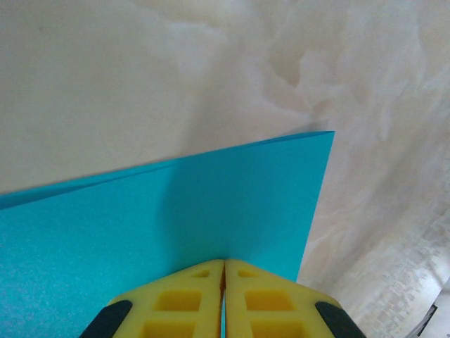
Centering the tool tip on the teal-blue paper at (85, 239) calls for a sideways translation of 0.030 m left.
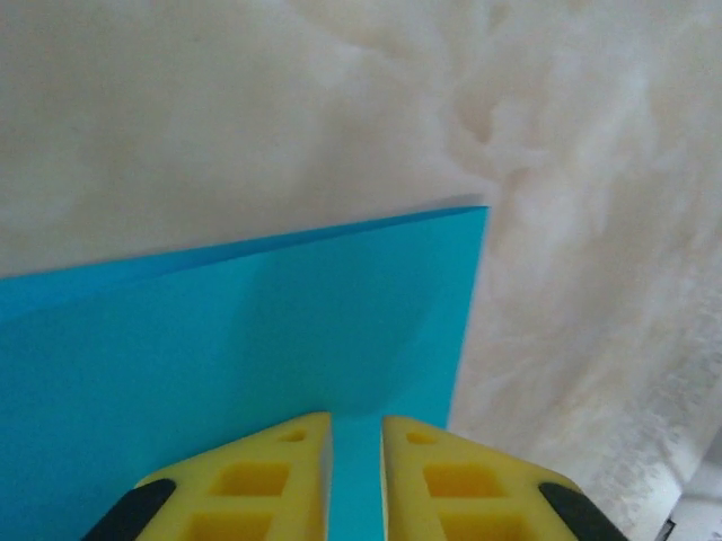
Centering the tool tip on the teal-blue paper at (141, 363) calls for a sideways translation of 0.032 m left.
